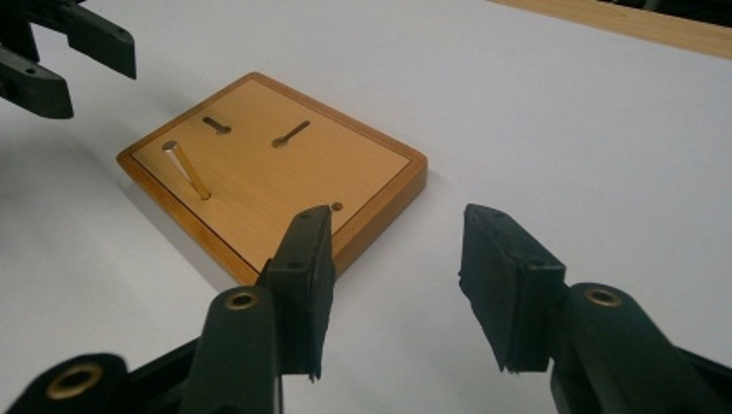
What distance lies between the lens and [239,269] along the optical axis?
18.6 cm

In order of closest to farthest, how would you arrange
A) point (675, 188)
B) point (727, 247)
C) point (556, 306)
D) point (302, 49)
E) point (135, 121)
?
point (556, 306)
point (727, 247)
point (675, 188)
point (135, 121)
point (302, 49)

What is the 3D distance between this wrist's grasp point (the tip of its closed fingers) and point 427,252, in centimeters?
9.8

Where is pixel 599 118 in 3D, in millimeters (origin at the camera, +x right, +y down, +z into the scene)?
(162, -61, 257)

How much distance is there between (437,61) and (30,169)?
32.8cm

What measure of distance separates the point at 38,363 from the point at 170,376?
186 millimetres

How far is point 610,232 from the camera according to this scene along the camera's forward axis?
0.666 ft

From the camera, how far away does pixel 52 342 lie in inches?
7.55

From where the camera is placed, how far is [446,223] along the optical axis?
216 mm

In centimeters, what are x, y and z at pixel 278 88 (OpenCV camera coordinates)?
(-6.4, -8.7, 27.6)

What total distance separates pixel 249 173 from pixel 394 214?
0.090 metres

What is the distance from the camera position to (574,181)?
22.6 cm

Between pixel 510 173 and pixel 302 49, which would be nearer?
pixel 510 173

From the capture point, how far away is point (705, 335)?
6.58 inches

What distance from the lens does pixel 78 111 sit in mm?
319

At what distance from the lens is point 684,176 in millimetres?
221

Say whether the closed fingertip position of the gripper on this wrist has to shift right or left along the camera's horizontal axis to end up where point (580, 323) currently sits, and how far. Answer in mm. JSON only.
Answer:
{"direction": "right", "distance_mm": 27}

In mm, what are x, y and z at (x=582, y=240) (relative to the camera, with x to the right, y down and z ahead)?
(117, 18, 201)

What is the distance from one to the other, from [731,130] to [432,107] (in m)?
0.191

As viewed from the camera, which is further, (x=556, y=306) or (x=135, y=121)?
(x=135, y=121)

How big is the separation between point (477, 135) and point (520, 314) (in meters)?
0.204

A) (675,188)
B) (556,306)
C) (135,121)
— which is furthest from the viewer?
(135,121)

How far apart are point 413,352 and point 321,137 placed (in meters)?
0.139

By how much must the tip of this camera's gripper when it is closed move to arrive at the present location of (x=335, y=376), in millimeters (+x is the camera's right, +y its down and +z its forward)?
(-22, 71, 58)

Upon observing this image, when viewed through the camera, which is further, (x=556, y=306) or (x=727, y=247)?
(x=727, y=247)

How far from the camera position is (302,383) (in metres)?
0.169

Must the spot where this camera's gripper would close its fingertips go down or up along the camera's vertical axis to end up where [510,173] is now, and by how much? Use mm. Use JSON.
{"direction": "up", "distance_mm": 27}
